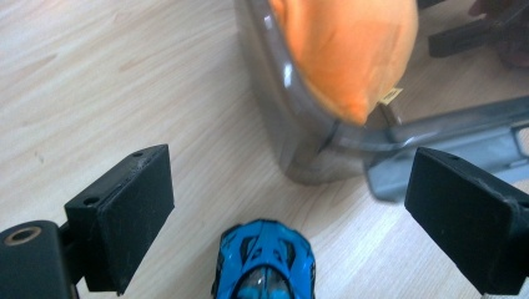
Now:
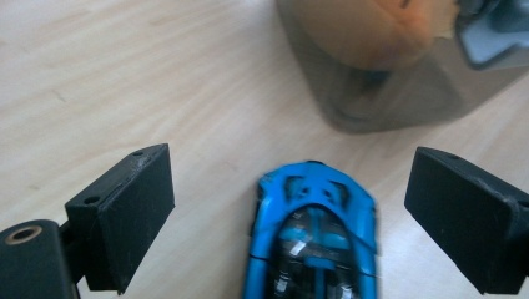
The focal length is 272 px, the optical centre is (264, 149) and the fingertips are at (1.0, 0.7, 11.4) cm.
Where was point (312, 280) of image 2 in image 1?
out of view
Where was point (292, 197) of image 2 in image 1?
[247, 257]
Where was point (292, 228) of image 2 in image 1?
[246, 288]
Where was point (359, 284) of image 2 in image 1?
out of view
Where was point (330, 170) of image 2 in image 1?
[280, 227]
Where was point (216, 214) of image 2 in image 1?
[186, 267]
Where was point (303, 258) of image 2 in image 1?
out of view
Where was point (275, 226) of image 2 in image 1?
[232, 286]
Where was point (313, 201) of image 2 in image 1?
[264, 261]
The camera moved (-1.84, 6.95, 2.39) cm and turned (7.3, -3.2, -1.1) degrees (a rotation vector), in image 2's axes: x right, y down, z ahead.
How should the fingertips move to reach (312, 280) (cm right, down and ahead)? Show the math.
Match in image 1: out of view, so can't triangulate
Depth by eye: about 12.0 cm
Right of the camera = (x - centre x) * depth / focal length = (312 - 264) * 12.0 / 272 = 2.1 cm
Down from the camera = (y - centre y) * depth / focal length = (280 - 149) * 12.0 / 272 = 5.8 cm
From the fingertips = (right, down, depth) - fingertips = (2.1, 5.8, 12.0) - (1.0, 0.7, 11.4) = (1.1, 5.1, 0.6) cm
Between the fingers? no
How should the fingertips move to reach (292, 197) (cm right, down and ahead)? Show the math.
Match in image 1: (247, 257)
Lens distortion: small
Corrected for the turn = (247, 257) rotated by (-7.3, 3.2, 1.1) degrees = (259, 299)
Shift in y = 299 - 197 = 102 px
Pixels from centre = 299 - 149 = 150 px
Depth = (focal length * move down - pixels from centre * move ahead) / shift = (272 * 6.95 - 150 * 2.39) / 102 = (1890.4 - 358.5) / 102 = 1531.9 / 102 = 15.0 cm
Right of the camera = (x - centre x) * depth / focal length = (292 - 264) * 15.0 / 272 = 1.5 cm
Down from the camera = (y - centre y) * depth / focal length = (197 - 149) * 15.0 / 272 = 2.6 cm
From the fingertips = (right, down, depth) - fingertips = (1.5, 2.6, 15.0) - (1.0, 0.7, 11.4) = (0.5, 1.9, 3.6) cm
Between the fingers? no
